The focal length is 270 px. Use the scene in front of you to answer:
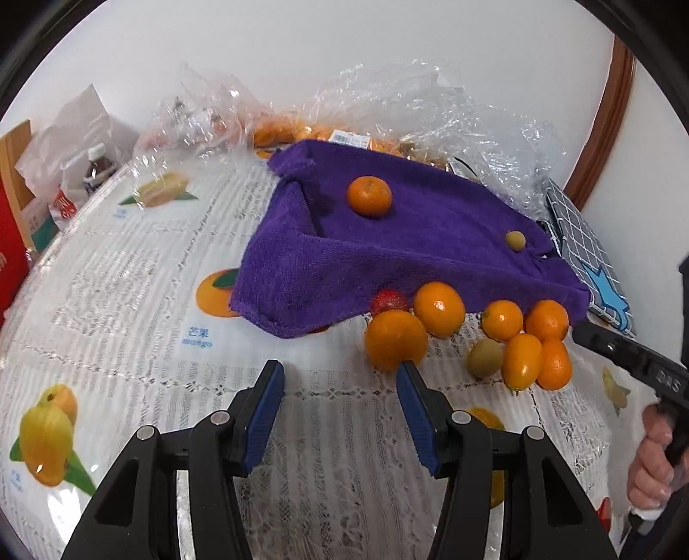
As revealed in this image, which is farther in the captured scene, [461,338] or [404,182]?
[404,182]

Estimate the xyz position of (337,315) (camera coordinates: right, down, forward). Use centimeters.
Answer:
(-0.1, 1.0, 15.5)

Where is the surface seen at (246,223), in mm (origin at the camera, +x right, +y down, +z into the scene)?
(-76, -61, 199)

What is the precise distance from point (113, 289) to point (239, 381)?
11.3cm

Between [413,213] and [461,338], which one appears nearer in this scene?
[461,338]

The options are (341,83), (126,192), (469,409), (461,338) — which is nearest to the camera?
(469,409)

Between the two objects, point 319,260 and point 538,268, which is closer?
point 319,260

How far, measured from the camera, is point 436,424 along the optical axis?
0.232ft

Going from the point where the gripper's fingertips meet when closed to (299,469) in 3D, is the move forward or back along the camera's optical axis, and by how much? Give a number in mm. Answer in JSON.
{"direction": "back", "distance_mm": 33}

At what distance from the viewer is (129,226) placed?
6.66 inches

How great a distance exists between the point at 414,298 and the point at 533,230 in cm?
27.9

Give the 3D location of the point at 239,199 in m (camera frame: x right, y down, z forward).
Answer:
(-0.094, -0.093, 0.222)

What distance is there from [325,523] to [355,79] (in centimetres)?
49.4

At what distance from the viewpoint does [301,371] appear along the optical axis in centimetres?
13.0

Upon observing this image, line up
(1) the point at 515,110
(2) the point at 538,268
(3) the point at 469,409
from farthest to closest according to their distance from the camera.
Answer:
(1) the point at 515,110 → (2) the point at 538,268 → (3) the point at 469,409

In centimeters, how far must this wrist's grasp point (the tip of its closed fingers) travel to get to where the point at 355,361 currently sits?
1.4

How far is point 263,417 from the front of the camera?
82 mm

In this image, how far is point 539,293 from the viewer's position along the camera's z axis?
18.8 cm

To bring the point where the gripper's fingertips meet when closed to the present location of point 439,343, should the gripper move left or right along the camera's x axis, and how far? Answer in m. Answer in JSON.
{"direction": "right", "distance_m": 0.065}

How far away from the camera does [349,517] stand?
3.33 inches

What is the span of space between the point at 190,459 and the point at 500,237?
0.352 meters

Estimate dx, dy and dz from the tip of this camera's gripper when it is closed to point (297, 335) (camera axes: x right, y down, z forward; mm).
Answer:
(-22, -15, 9)

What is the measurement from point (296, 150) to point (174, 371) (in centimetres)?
23.8

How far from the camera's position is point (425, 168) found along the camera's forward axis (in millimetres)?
305

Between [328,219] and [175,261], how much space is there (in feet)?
0.419

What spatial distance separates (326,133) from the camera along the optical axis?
1.104 feet

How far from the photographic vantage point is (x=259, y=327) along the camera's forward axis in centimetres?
13.0
